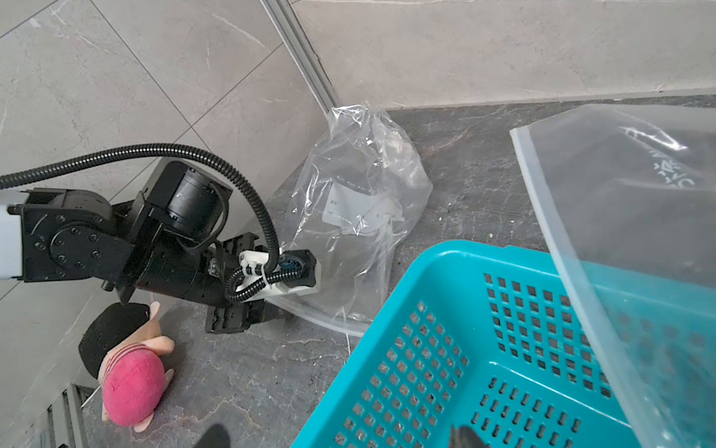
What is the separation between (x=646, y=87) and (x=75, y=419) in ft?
2.941

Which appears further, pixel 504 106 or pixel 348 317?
pixel 504 106

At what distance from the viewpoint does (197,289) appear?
393mm

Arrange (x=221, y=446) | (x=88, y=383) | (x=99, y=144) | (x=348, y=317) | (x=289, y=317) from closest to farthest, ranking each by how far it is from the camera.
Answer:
(x=221, y=446), (x=348, y=317), (x=289, y=317), (x=99, y=144), (x=88, y=383)

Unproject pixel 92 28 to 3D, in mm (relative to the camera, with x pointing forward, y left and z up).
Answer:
(604, 425, 292)

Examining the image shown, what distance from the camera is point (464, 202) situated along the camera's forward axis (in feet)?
1.590

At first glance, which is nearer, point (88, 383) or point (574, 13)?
point (574, 13)

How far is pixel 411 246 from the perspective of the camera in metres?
0.479

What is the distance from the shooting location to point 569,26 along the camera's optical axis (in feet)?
1.588

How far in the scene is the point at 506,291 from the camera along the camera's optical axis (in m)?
0.284

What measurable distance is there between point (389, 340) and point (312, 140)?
676mm

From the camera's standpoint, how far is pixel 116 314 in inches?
22.17

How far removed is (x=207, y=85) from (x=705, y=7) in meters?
0.715

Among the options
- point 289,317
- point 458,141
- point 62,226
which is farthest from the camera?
point 458,141

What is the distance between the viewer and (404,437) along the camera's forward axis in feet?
0.986

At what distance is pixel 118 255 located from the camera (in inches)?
13.03

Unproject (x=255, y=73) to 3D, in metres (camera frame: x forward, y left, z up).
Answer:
(0.786, 0.212, 0.286)

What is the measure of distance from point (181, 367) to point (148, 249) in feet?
0.880

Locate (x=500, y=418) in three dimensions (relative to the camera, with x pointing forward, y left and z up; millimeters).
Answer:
(306, -109, -140)

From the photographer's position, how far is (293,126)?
86.0 centimetres

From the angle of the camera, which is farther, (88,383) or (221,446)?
(88,383)

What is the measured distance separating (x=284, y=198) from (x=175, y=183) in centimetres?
38.8

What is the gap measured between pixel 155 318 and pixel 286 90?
49.8cm
